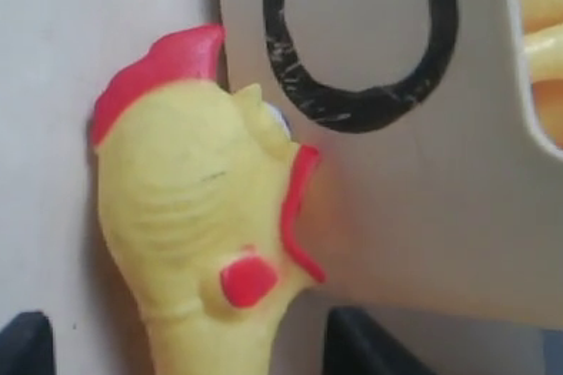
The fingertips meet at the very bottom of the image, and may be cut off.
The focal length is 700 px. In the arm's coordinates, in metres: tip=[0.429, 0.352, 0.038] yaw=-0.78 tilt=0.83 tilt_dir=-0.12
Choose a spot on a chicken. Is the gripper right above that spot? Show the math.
Chicken: at (203, 174)
Going straight down, the gripper lands at: (13, 328)
Error right in the picture ~ 0.030 m
Error up in the picture ~ 0.037 m
Picture right, in the arm's axes = (cos(yaw), sin(yaw)) = (cos(-0.78), sin(-0.78)) = (0.711, -0.703)
Picture up, in the arm's axes = (-sin(yaw), cos(yaw)) = (0.703, 0.711)
Move = error right * picture right + error up * picture up = 0.030 * (0.711, -0.703) + 0.037 * (0.703, 0.711) = (0.047, 0.005) m
Target = tip + move = (0.429, 0.352) + (0.047, 0.005) = (0.476, 0.357) m
Length of the move = sqrt(0.047**2 + 0.005**2) = 0.047 m
Lined up (within 0.02 m)? 0.047 >= 0.02, so no
